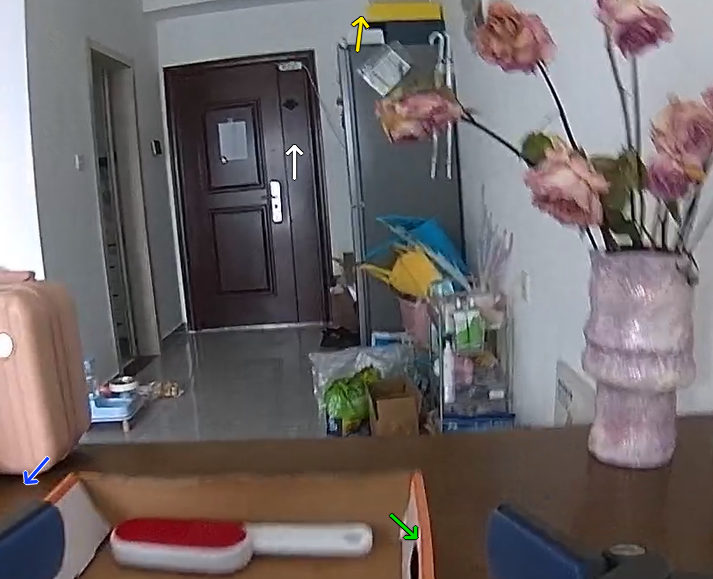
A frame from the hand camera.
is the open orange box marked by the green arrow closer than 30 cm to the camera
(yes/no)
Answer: No.
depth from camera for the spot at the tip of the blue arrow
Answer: I'd estimate 69 cm.
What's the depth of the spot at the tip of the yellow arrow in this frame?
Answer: Roughly 468 cm.
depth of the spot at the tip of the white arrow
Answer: The spot at the tip of the white arrow sits about 488 cm away.
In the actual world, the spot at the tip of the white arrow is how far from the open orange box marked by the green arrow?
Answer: About 463 cm.
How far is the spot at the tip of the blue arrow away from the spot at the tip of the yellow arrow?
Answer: My estimate is 462 cm.
